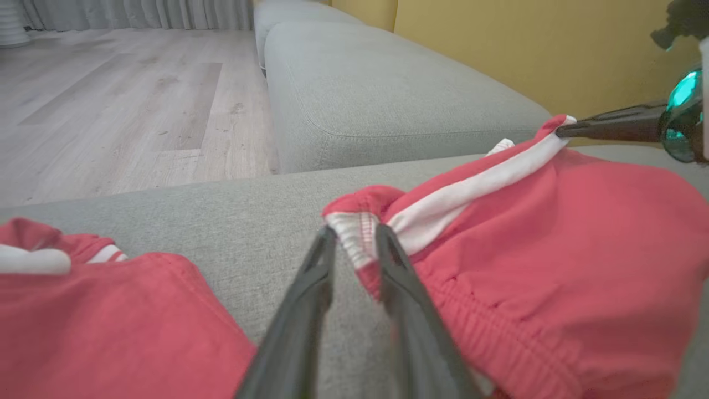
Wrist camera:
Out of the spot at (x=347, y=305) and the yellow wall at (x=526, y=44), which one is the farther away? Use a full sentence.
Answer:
Depth comparison of the spot at (x=347, y=305) and the yellow wall at (x=526, y=44): the farther is the yellow wall at (x=526, y=44).
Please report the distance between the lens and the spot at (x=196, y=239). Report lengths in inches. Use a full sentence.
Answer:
From the viewpoint of this photo, the spot at (x=196, y=239) is 6.7 inches away.
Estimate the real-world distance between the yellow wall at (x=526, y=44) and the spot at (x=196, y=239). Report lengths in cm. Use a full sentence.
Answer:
Between the yellow wall at (x=526, y=44) and the spot at (x=196, y=239), the distance is 84.5 centimeters.
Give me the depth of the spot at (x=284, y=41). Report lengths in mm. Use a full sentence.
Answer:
From the viewpoint of this photo, the spot at (x=284, y=41) is 849 millimeters away.
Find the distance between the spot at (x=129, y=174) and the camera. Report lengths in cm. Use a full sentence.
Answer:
The depth of the spot at (x=129, y=174) is 80.3 centimeters.
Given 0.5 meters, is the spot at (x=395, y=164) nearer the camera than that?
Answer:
Yes.
